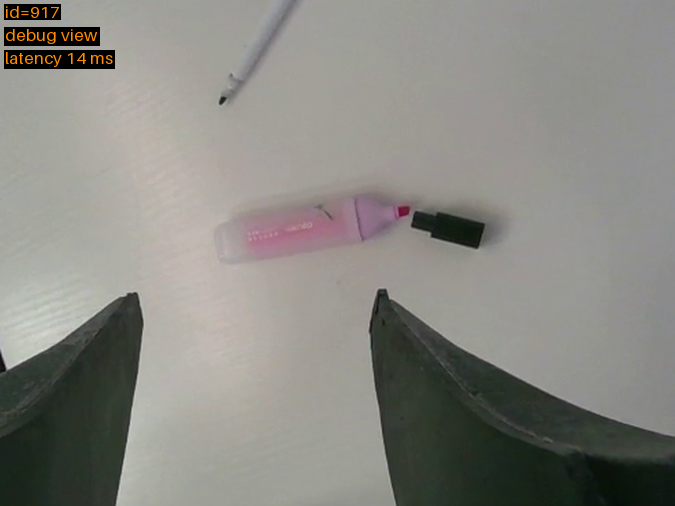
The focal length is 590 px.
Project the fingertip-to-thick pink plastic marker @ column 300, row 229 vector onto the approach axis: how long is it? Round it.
Around 0.12 meters to go.
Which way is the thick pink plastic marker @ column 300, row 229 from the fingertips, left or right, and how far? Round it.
0.02 meters right, roughly.
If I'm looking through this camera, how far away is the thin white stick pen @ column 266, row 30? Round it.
Estimated at 0.31 meters.
